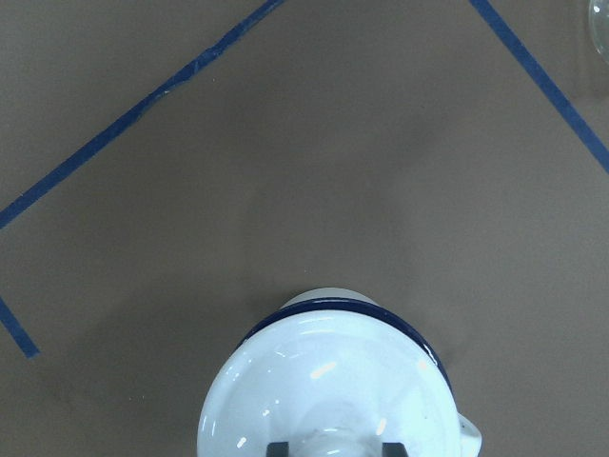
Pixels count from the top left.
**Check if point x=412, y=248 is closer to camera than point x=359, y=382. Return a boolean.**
False

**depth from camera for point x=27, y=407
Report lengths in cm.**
30.6 cm

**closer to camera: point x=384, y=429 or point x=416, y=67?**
Point x=384, y=429

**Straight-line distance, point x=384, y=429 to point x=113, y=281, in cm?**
21.9 cm

